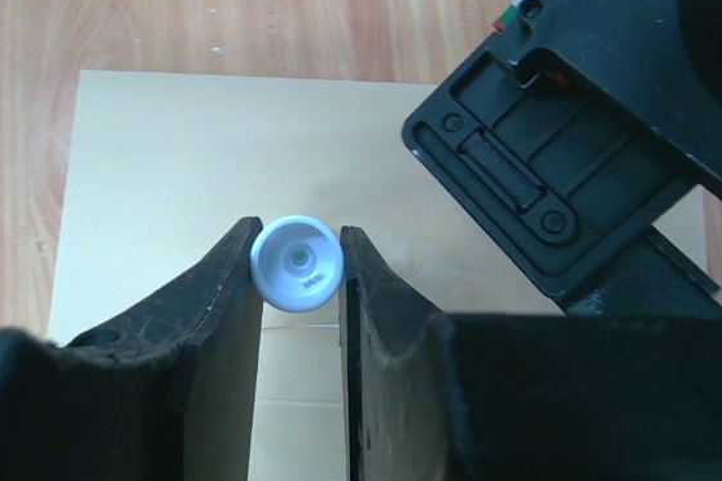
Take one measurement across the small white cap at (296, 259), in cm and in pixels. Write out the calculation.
Actual size ~ 2.1 cm
Endpoints: (296, 215), (296, 311)
Apparent size = 311 - 215 = 96 px
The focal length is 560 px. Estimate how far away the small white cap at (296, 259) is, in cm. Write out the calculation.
Distance = focal length * actual size / apparent size = 560 * 2.1 / 96 = 12.2 cm
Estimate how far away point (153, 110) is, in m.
0.20
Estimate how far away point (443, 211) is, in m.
0.19
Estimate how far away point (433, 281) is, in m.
0.19
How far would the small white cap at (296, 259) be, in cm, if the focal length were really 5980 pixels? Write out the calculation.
Distance = focal length * actual size / apparent size = 5980 * 2.1 / 96 = 130.8 cm
